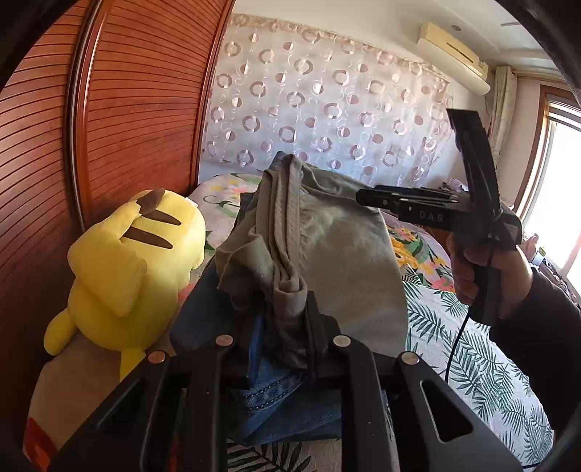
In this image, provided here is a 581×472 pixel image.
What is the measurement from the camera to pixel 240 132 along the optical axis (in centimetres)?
169.4

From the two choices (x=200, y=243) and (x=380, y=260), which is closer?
(x=380, y=260)

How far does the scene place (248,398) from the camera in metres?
0.085

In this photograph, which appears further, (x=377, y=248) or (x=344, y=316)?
(x=377, y=248)

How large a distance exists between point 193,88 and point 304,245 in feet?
2.926

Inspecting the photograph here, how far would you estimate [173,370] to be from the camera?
2.47 inches

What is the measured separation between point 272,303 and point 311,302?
0.064 feet

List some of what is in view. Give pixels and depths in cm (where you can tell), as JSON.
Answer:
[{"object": "leaf-print sheet", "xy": [472, 363]}, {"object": "yellow plush toy", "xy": [134, 268], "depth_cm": 28.1}, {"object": "circle-patterned curtain", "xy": [326, 101], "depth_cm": 152.0}, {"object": "slatted wooden wardrobe door", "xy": [145, 108], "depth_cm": 46.8}]

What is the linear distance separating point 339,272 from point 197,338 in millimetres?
102

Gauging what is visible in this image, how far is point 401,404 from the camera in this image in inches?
1.99

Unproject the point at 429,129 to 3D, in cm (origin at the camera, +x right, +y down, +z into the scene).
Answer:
(127.0, -102.5, 149.8)

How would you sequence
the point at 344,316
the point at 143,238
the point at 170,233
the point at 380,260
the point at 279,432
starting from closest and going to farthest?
the point at 279,432 → the point at 344,316 → the point at 380,260 → the point at 143,238 → the point at 170,233

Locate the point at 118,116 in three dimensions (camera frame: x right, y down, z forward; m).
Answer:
(-0.412, -0.318, 0.375)

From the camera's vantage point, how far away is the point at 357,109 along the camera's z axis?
1.529 metres

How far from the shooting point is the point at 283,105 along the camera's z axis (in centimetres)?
155.9

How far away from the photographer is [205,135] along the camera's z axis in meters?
1.708

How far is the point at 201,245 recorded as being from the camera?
492 millimetres

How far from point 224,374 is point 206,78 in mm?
1061
